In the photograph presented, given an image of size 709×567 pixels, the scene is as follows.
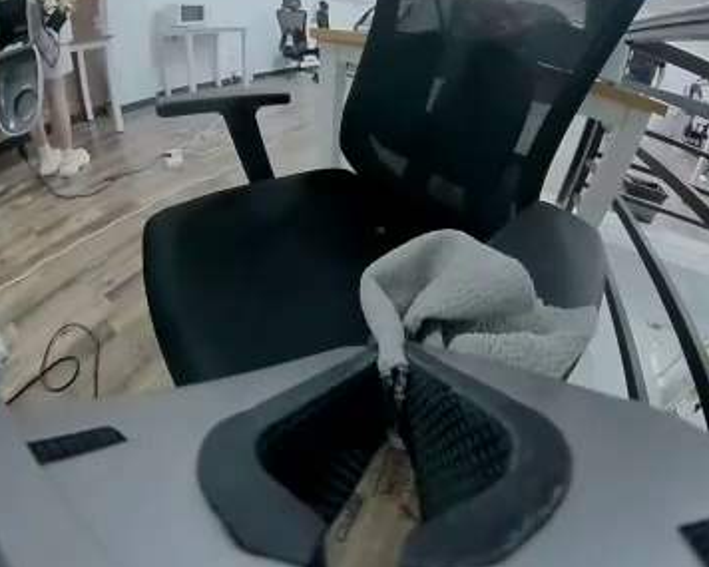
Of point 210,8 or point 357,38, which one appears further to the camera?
point 210,8

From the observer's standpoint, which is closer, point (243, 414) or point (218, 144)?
point (243, 414)

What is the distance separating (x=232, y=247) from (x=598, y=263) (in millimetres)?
457

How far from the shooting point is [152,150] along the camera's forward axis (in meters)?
1.714

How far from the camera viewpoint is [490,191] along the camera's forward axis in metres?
0.408

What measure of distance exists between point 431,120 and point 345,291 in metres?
0.314

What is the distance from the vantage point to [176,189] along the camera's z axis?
1400 millimetres

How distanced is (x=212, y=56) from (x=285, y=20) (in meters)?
1.214

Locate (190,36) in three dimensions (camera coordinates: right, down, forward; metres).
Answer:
(-1.733, -2.260, 2.152)

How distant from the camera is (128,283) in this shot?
96.8cm

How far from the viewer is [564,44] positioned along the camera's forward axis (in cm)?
24.9

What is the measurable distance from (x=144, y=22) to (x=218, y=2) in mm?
960

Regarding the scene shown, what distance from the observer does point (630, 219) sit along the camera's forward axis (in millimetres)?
603

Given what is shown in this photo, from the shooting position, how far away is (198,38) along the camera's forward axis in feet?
8.190

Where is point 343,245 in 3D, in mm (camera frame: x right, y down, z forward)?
(-18, -59, 479)

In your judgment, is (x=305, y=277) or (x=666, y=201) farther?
(x=666, y=201)

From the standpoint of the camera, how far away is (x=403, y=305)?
0.128 metres

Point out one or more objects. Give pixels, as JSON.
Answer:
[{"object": "bunched grey cloth", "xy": [472, 295]}]
